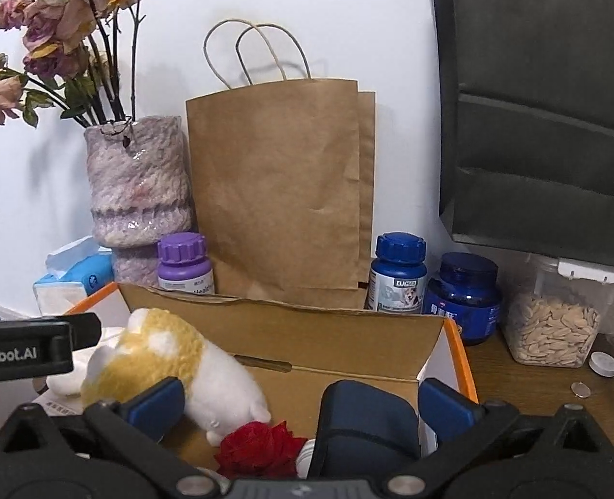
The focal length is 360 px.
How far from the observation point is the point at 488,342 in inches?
14.03

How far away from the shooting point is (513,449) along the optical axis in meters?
0.069

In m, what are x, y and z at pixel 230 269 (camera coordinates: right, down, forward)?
(-0.090, 0.022, 0.415)

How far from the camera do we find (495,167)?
0.873ft

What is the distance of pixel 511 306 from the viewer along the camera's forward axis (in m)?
0.341

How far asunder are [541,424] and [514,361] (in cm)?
30.4

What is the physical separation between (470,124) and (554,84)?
0.093m

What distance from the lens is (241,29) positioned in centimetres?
38.9

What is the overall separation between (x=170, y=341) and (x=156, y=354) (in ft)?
0.050

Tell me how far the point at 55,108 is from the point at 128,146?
338mm

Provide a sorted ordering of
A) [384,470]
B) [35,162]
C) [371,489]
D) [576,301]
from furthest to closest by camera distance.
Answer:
[35,162] → [576,301] → [384,470] → [371,489]

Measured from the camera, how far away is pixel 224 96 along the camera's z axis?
0.362 metres

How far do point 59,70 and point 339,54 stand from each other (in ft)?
1.000

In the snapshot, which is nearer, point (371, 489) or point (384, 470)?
point (371, 489)

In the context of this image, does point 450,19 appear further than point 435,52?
No

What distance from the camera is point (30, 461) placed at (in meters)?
0.045

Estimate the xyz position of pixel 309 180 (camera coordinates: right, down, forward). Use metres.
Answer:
(0.002, -0.068, 0.351)

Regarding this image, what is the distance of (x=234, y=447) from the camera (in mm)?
191

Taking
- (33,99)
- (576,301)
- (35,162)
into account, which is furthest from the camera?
(35,162)

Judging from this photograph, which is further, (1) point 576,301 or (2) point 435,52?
(2) point 435,52

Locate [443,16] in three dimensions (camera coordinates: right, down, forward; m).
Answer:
(0.133, -0.236, 0.282)

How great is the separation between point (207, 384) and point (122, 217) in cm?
24.4

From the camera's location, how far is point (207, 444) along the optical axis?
0.226 metres
